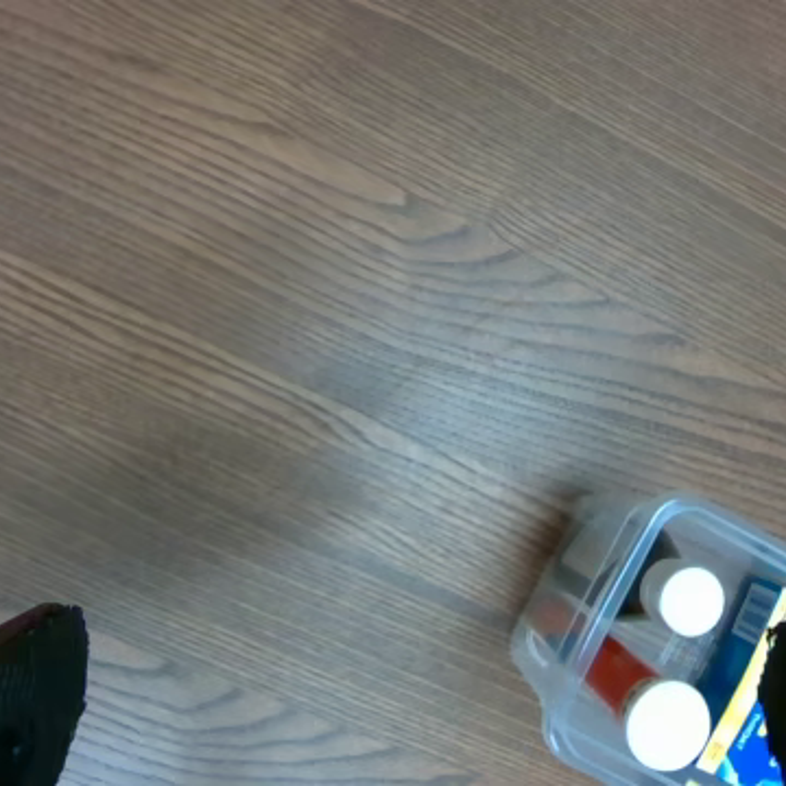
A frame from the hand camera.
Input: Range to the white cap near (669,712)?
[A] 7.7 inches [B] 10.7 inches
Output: B
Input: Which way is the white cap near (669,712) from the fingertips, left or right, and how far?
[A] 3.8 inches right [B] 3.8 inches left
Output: A
